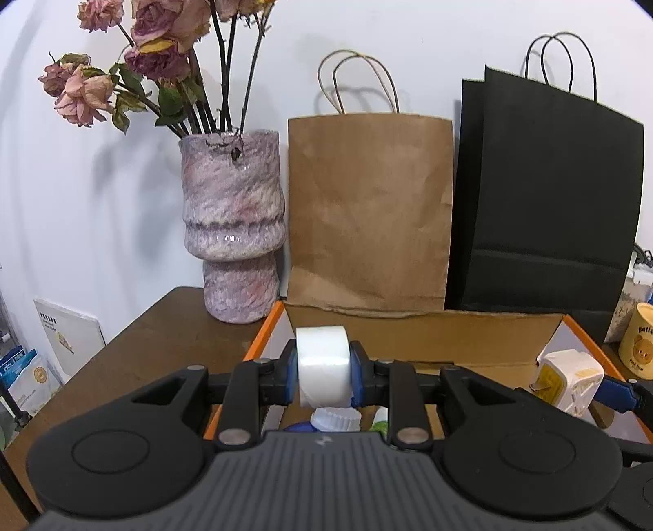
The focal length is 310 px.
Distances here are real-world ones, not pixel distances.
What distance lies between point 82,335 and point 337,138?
86.0 cm

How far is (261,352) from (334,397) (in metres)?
0.129

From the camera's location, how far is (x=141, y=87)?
29.0cm

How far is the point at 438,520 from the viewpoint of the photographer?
35 millimetres

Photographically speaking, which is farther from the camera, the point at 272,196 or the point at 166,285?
the point at 166,285

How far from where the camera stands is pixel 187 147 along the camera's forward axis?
29.6 centimetres

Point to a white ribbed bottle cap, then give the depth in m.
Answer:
(336, 419), 0.214 m

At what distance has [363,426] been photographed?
0.793ft

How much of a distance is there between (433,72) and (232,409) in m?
0.430

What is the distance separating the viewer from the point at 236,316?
15.16 inches

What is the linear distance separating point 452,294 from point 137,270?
1.872 feet

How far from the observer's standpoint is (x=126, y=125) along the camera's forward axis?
268 millimetres

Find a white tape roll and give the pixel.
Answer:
(323, 364)

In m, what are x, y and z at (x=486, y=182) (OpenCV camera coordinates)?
(0.166, -0.093, 0.273)

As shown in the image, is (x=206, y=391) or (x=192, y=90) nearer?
(x=206, y=391)

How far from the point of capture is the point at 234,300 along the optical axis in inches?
14.84

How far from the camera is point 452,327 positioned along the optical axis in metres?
0.294

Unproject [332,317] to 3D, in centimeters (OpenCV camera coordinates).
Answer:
(0.8, 4.5, 30.6)

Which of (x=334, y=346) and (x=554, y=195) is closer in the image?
(x=334, y=346)
